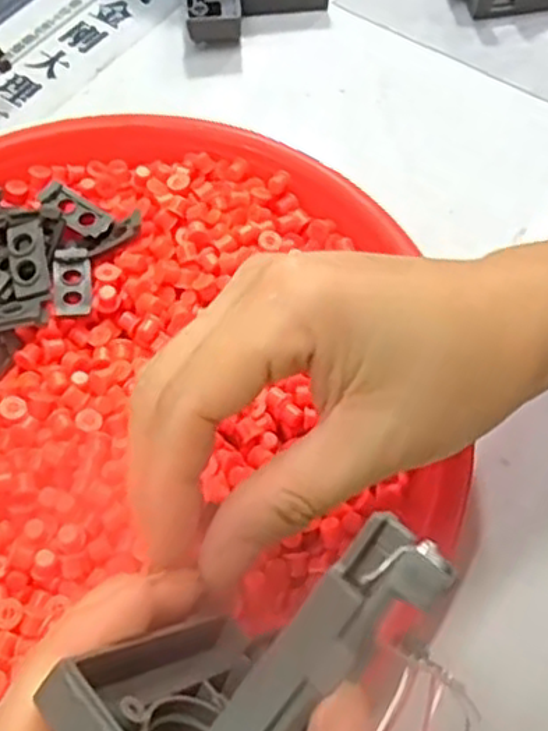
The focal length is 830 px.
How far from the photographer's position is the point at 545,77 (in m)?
0.40

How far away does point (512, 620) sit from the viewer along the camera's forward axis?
27.7cm

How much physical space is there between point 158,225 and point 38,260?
52 mm

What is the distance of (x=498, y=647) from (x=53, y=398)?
169 millimetres

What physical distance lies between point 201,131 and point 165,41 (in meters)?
0.11

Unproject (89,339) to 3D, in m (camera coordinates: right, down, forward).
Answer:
(-0.069, -0.010, 0.312)

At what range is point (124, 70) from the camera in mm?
415

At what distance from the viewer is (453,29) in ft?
1.37

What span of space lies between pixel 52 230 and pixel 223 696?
200mm

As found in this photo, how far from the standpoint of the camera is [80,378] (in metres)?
0.30

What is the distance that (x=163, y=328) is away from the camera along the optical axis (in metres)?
0.31

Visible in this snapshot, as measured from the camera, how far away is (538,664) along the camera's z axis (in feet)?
0.89

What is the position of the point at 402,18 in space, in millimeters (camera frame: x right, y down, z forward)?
(66, -179, 420)

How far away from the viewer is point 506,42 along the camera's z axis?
0.41 m

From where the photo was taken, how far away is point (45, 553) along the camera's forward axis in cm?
26.6

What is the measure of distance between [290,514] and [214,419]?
0.098 feet

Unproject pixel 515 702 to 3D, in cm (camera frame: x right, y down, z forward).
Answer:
(7.4, 10.2, 26.3)
